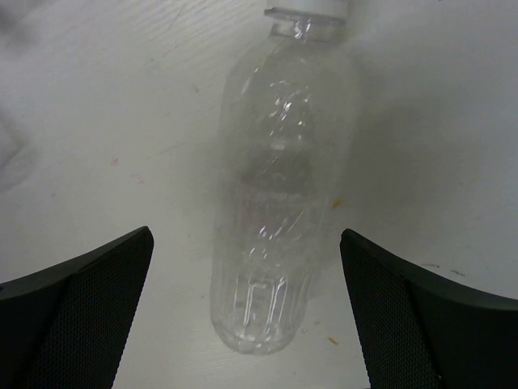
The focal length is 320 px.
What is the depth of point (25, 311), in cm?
7.0
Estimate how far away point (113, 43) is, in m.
0.17
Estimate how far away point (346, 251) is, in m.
0.14
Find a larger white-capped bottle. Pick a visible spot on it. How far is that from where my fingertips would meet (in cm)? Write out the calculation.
Where the fingertips would meet: at (245, 234), depth ≈ 14.9 cm
Larger white-capped bottle: at (283, 130), depth ≈ 18.1 cm
Forward = object depth - fingertip depth = 18.1 - 14.9 = 3.2 cm
Right of the fingertips ≈ 2.0 cm
Down from the fingertips ≈ -5.6 cm
Straight-line distance = √(forward² + right² + down²) = √(3.2² + 2.0² + (-5.6)²) = 6.8 cm
